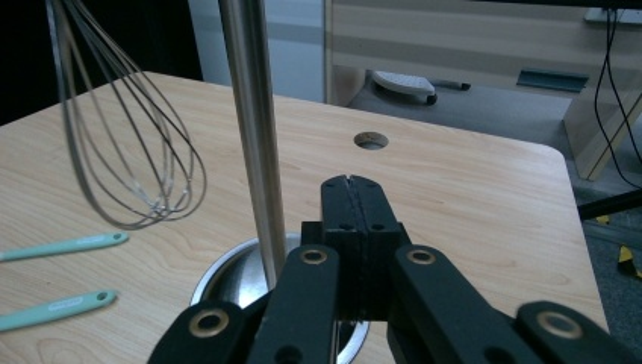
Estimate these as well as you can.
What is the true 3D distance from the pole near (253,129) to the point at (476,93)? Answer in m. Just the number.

2.13

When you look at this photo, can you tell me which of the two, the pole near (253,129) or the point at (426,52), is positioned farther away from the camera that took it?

point at (426,52)

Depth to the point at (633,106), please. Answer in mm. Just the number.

1106

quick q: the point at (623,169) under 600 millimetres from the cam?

no

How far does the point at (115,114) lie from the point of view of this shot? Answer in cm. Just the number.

55

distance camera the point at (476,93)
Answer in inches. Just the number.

78

